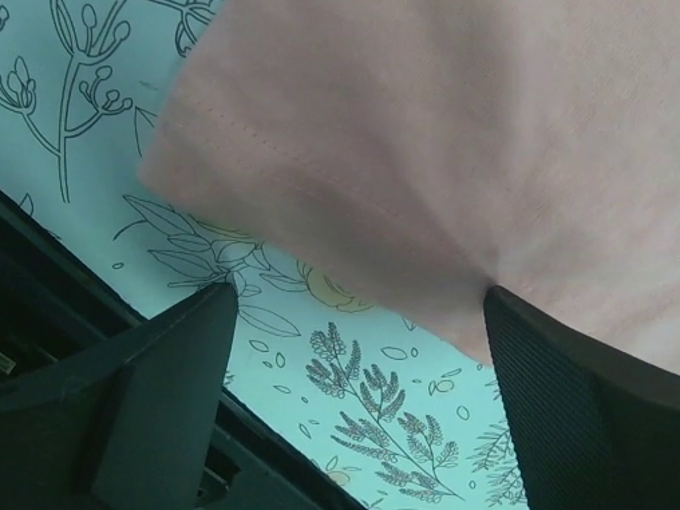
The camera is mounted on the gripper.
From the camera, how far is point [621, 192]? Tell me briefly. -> From where the picture was taken, point [621, 192] is about 5.1 in away.
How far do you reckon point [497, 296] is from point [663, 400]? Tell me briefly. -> The distance of point [497, 296] from point [663, 400] is about 2.6 in.
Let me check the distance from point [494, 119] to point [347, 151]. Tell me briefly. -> The real-world distance between point [494, 119] and point [347, 151] is approximately 1.4 in.
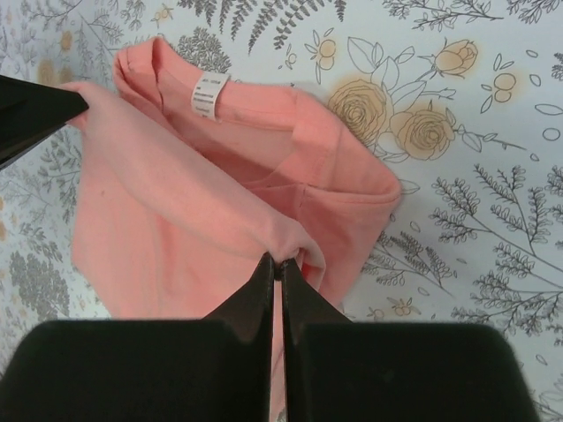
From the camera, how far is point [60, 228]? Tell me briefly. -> From where the picture was taken, point [60, 228] is about 15.5 in away.
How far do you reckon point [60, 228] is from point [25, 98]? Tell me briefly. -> The distance of point [60, 228] from point [25, 98] is about 8.2 in.
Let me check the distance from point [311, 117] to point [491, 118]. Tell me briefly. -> The real-world distance between point [311, 117] and point [491, 118] is approximately 3.7 in.
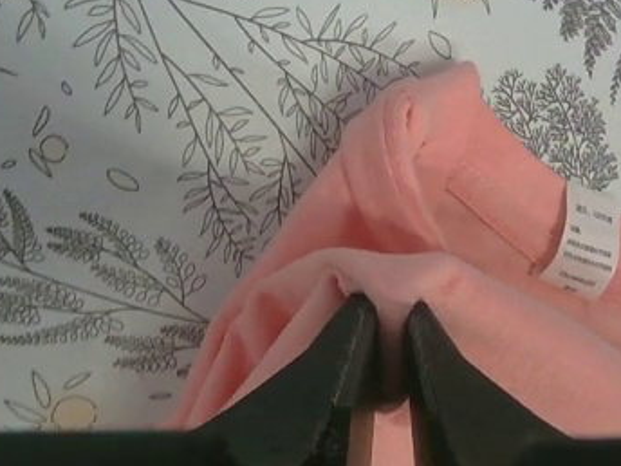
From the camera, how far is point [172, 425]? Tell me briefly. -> From where the picture was taken, point [172, 425] is about 7.6 in away.
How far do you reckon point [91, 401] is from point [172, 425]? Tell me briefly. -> The distance of point [91, 401] from point [172, 425] is about 0.8 in.
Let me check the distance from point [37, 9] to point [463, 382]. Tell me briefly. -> The real-world distance between point [37, 9] and point [463, 382] is approximately 4.8 in.
